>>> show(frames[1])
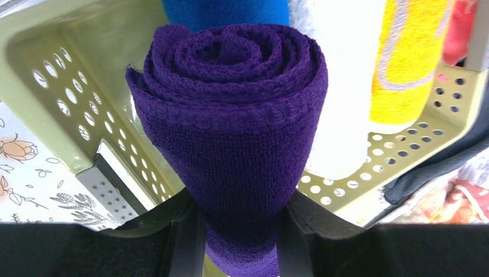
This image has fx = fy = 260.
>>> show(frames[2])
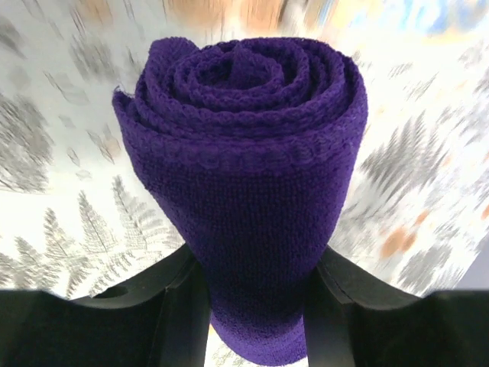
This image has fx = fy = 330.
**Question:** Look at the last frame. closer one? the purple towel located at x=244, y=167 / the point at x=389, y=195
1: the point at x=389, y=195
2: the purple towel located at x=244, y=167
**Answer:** 2: the purple towel located at x=244, y=167

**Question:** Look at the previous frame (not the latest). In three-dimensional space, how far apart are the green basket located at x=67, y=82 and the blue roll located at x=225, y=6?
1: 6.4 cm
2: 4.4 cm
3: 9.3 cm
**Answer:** 3: 9.3 cm

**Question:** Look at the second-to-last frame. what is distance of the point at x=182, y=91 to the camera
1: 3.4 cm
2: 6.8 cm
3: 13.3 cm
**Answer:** 2: 6.8 cm

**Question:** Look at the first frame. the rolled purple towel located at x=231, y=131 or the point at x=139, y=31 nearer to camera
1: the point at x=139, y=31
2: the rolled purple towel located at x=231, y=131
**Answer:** 2: the rolled purple towel located at x=231, y=131

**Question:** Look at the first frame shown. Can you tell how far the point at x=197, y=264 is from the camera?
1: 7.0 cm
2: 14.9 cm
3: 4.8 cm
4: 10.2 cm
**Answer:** 4: 10.2 cm

